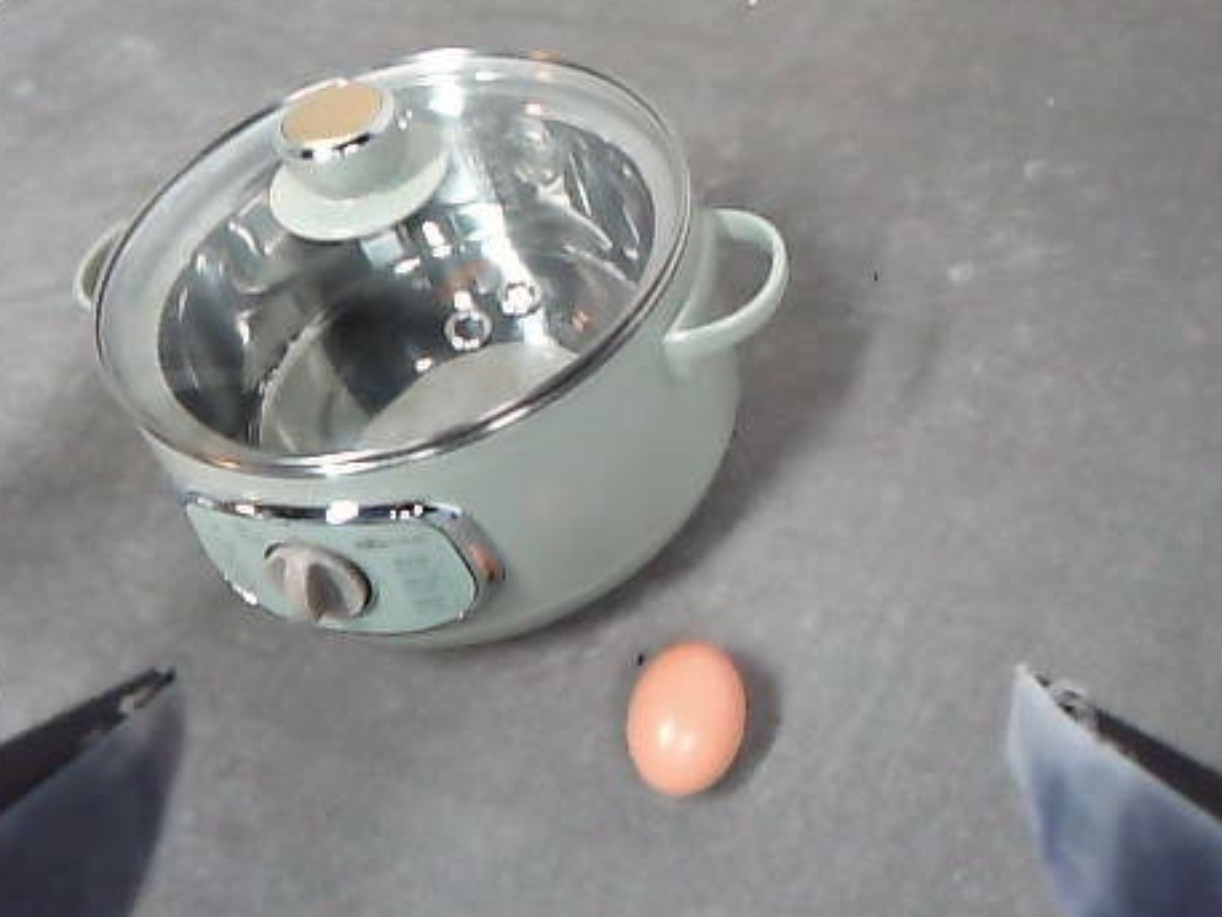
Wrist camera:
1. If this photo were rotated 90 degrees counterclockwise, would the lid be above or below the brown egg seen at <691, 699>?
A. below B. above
A. below
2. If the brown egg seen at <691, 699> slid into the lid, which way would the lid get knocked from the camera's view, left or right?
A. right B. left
B. left
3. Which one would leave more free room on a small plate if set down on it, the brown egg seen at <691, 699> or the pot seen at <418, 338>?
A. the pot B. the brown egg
B. the brown egg
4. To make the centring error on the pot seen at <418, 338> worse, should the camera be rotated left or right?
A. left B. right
B. right
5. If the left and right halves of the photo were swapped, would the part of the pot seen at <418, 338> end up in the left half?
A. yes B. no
B. no
